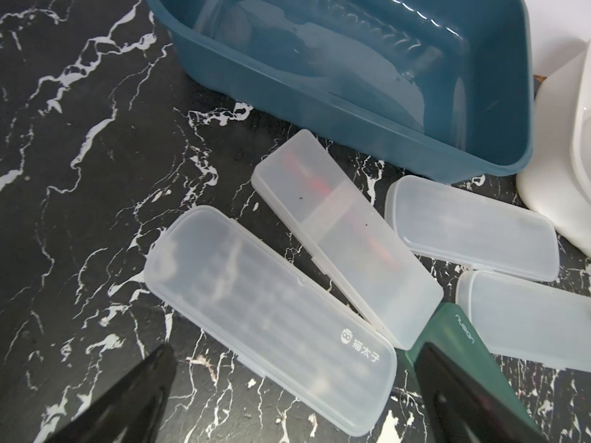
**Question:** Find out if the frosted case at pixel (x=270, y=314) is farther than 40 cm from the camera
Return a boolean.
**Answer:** false

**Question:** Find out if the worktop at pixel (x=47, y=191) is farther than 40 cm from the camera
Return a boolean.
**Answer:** false

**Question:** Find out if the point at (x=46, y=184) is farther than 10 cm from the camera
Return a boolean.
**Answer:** true

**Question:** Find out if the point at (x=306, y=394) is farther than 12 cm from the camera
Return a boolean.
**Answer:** true

